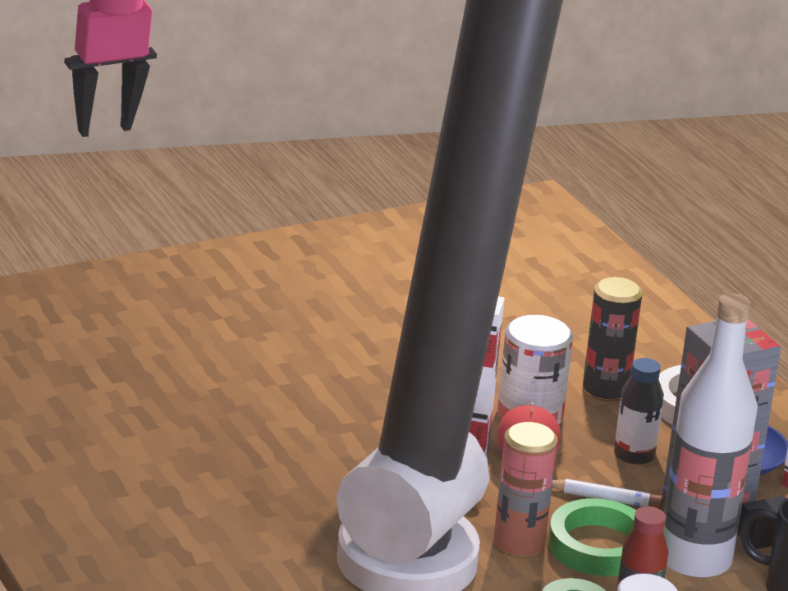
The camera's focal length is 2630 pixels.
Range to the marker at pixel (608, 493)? approximately 2.8 m
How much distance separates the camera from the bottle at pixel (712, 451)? approximately 2.6 m
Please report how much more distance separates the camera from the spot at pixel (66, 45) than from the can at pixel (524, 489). approximately 2.6 m
